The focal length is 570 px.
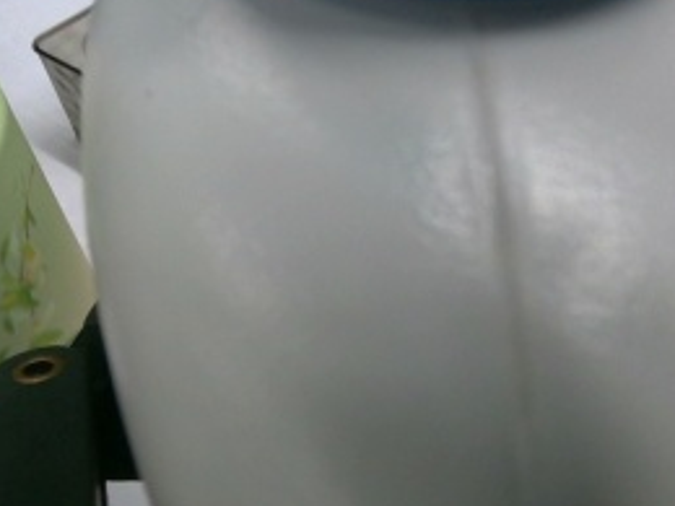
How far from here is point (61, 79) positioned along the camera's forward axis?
12.79 inches

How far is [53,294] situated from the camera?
0.166 metres

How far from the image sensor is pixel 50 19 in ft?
1.514

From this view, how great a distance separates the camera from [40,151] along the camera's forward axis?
37.0 centimetres

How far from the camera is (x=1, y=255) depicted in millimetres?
141

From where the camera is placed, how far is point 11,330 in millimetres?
156

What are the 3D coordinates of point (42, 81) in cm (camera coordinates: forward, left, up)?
(41.3, 22.8, 13.2)

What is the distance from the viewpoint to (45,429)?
0.062 m

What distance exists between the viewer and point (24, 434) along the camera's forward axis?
61mm

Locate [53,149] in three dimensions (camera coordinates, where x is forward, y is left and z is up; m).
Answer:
(0.373, 0.197, 0.072)

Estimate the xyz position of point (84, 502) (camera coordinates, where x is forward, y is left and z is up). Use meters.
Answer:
(0.053, 0.024, -0.024)

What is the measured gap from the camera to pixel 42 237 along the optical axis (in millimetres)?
156
